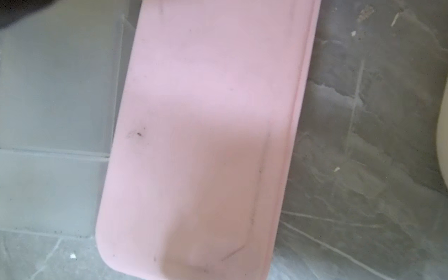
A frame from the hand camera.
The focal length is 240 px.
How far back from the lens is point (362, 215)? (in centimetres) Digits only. 12.5
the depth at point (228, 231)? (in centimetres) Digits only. 11.0
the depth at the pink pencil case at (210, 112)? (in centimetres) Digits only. 11.9
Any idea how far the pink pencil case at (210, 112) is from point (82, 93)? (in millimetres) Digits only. 102
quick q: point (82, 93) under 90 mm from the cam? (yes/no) no
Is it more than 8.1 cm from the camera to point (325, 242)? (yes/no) yes
